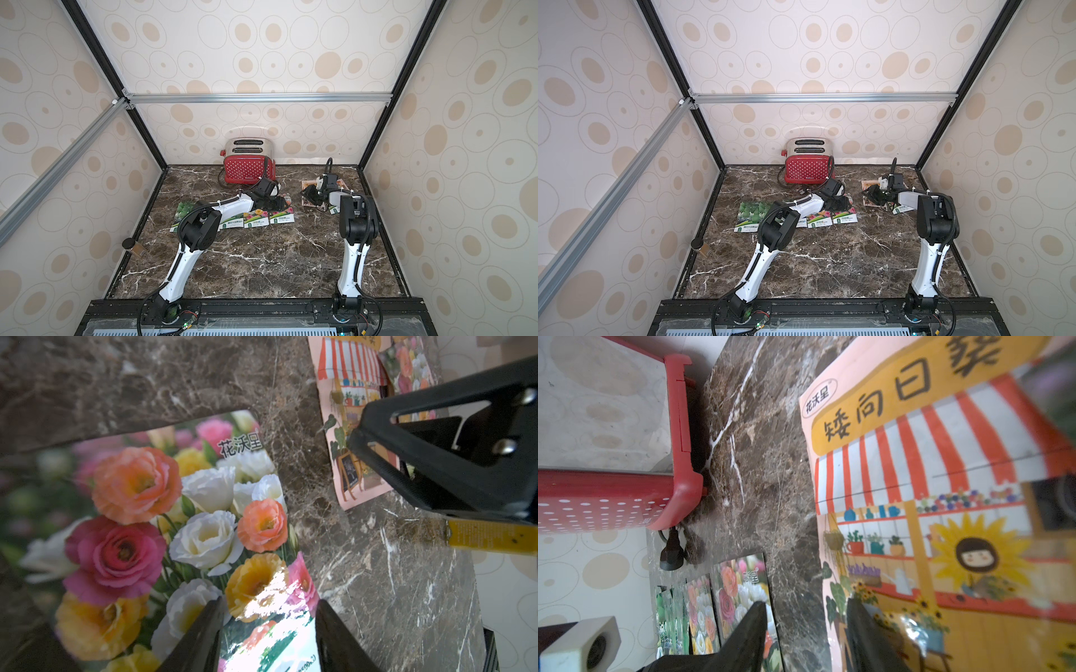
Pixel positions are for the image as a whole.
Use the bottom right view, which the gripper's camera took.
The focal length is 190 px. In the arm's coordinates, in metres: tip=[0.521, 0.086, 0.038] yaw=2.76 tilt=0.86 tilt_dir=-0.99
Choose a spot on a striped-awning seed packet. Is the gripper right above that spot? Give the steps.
Striped-awning seed packet: at (916, 482)
Going straight down, the gripper lands at: (830, 596)
Error right in the image ≈ 0.045 m
Error up in the image ≈ 0.059 m
Image right, in the arm's axes = (cos(yaw), sin(yaw)) = (cos(2.76), sin(2.76)) = (-0.928, 0.372)
Image up, in the arm's axes = (-sin(yaw), cos(yaw)) = (-0.372, -0.928)
Move = error right × image right + error up × image up = 0.045 × (-0.928, 0.372) + 0.059 × (-0.372, -0.928) = (-0.064, -0.038) m
New position = tip + move = (0.521, 0.086) + (-0.064, -0.038) = (0.457, 0.048) m
Distance to move = √((-0.064)² + (-0.038)²) = 0.074 m
Lined up (within 0.02 m)? 0.074 ≥ 0.02, so no
